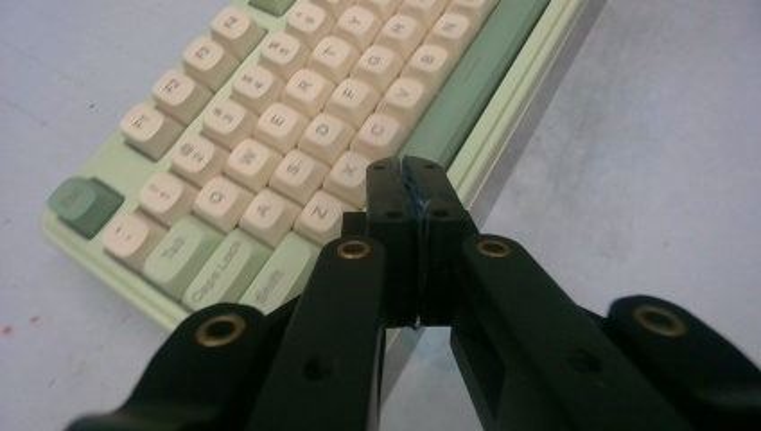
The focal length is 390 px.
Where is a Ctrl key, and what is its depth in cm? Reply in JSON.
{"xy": [83, 202], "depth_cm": 14.3}
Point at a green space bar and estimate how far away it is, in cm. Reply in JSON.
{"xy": [437, 139], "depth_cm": 14.3}
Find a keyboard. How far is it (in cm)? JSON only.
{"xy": [318, 87], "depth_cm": 15.6}
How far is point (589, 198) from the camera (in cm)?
15.5
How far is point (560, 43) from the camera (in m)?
0.174
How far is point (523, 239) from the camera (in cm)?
15.2
